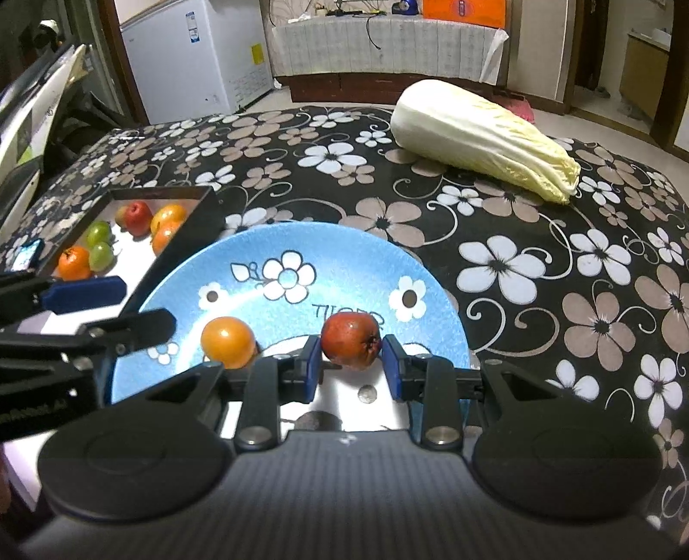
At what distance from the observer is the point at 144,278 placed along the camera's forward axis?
0.189 metres

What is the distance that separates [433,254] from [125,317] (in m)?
0.209

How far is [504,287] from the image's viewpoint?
21.2 cm

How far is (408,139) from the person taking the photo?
0.311m

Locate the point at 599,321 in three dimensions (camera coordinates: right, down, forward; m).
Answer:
(0.185, 0.042, 0.182)

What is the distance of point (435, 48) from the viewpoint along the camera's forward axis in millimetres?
1266

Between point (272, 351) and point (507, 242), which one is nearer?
point (272, 351)

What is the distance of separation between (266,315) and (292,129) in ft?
1.020

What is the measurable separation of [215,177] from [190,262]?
0.185 meters

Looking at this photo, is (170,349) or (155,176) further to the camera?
(155,176)

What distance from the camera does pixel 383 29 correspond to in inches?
49.85

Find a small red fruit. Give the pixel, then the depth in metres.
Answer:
(351,340), 0.134 metres

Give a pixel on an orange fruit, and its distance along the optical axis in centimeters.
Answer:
(228,343), 16.6 centimeters

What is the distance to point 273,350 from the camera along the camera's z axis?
0.623ft

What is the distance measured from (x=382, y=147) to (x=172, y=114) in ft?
6.740

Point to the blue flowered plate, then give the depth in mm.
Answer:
(345,246), 214 mm

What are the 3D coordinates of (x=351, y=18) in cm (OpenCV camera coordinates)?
(1.0, -128.1, 129.8)

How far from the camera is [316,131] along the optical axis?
405mm

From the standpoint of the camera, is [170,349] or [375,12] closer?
[170,349]

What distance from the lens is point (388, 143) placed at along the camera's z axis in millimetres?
366
